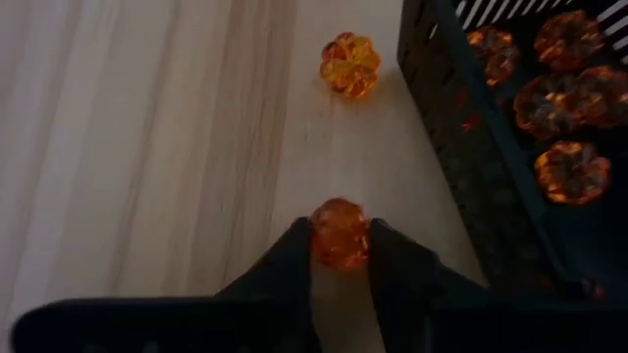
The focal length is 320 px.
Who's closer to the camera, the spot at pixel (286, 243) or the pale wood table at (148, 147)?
spot at pixel (286, 243)
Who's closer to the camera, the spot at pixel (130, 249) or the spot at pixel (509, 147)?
spot at pixel (509, 147)
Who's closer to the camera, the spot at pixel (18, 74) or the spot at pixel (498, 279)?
spot at pixel (498, 279)
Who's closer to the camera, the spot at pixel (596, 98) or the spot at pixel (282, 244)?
spot at pixel (282, 244)
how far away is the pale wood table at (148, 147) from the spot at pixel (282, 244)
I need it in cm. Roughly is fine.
7
